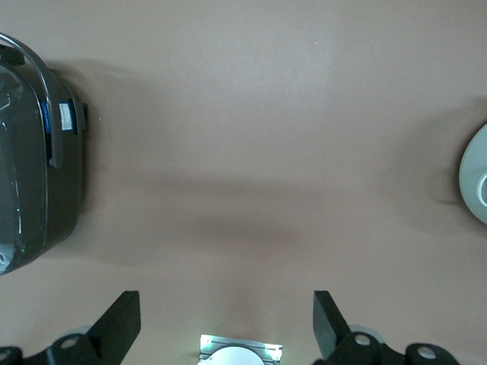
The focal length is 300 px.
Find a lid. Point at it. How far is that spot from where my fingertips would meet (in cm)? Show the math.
Where the fingertips would meet: at (227, 297), depth ≈ 16.4 cm
Lid: at (23, 142), depth ≈ 42.2 cm
Forward = object depth - fingertip depth = 42.2 - 16.4 = 25.8 cm
Right of the fingertips ≈ -31.1 cm
Down from the fingertips ≈ -12.5 cm
Total distance = √(forward² + right² + down²) = √(25.8² + (-31.1)² + (-12.5)²) = 42.3 cm
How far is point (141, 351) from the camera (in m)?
0.711
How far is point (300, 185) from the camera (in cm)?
59.9
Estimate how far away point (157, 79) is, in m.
0.561
